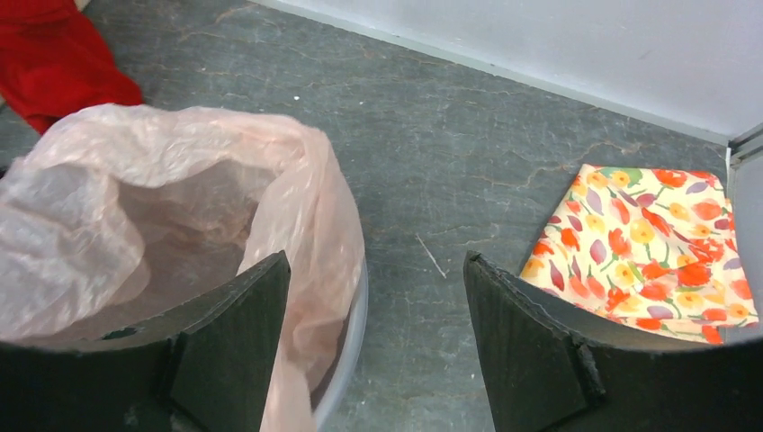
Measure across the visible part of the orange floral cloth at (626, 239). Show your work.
True size: about 25.2 cm
Endpoints: (550, 220), (741, 268)
Size in the image = sqrt((741 - 550)^2 + (268 - 220)^2) = 197 px
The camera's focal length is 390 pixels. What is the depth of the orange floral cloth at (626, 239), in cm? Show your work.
Depth = focal length * true size / size in the image = 390 * 25.2 / 197 = 49.9 cm
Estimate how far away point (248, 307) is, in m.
0.10
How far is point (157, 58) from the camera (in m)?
0.61
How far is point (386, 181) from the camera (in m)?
0.54
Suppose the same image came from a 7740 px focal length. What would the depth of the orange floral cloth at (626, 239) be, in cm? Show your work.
Depth = focal length * true size / size in the image = 7740 * 25.2 / 197 = 990.1 cm
